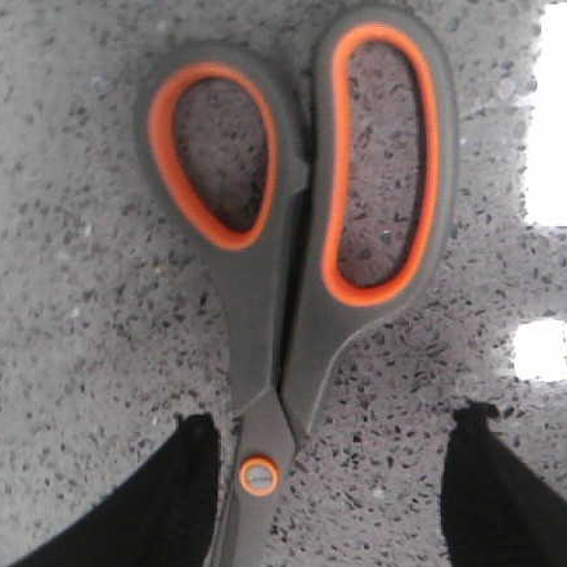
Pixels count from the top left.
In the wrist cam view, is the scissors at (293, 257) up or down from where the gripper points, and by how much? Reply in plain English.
Estimate: 2.2 cm up.

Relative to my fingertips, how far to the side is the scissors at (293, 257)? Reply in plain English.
Close to 0.9 cm to the left.

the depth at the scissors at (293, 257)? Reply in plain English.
Somewhere near 15.8 cm.

